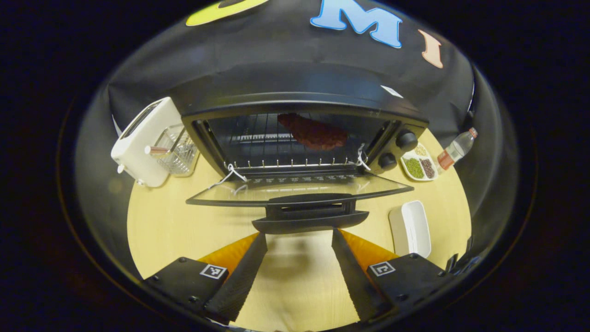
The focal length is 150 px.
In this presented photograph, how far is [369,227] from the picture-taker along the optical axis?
0.232m

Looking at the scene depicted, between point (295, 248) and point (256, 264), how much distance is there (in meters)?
0.125

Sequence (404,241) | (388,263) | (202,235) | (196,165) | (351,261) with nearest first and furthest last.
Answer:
(388,263), (351,261), (404,241), (202,235), (196,165)

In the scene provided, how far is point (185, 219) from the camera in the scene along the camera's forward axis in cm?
22.2

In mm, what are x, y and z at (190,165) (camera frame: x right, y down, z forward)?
(-245, -10, 281)

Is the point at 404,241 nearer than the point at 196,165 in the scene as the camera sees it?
Yes

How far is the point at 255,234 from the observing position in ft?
0.452

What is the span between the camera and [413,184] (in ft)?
0.927

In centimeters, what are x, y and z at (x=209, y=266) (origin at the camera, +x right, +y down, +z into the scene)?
(-5.7, 7.4, 6.4)

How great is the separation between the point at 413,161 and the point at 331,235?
317mm

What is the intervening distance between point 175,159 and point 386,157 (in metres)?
0.425

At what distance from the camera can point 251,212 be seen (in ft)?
0.797

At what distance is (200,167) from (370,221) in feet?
1.279

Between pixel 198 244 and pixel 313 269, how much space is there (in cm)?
21.3

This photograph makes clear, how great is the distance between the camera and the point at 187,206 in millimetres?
239

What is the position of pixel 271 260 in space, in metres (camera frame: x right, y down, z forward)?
(-0.040, 0.172, 0.196)

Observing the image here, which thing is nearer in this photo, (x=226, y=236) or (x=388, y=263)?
(x=388, y=263)

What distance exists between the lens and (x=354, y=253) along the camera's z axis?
0.093 metres

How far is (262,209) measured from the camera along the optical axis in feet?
0.814

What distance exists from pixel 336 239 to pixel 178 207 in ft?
1.026

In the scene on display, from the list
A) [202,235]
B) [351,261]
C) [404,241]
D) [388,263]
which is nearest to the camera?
[388,263]

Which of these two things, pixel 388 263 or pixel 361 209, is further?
pixel 361 209

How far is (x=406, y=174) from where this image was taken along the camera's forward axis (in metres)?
0.302
